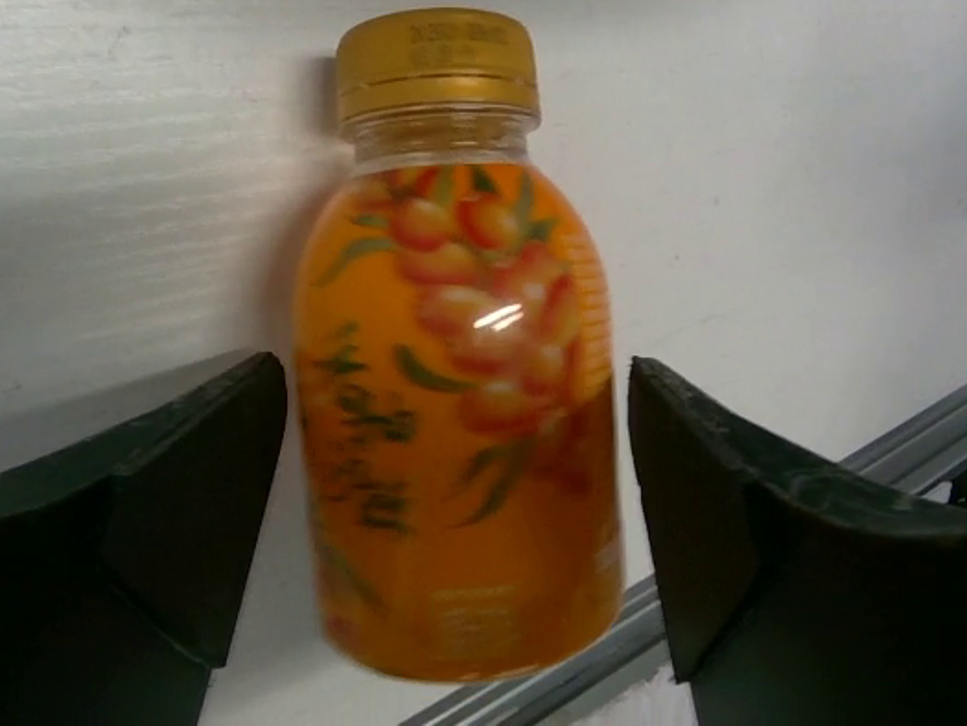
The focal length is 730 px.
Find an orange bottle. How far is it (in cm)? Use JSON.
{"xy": [454, 349], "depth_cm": 11.7}
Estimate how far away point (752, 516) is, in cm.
8.0
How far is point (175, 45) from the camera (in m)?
0.133
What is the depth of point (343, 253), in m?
0.125
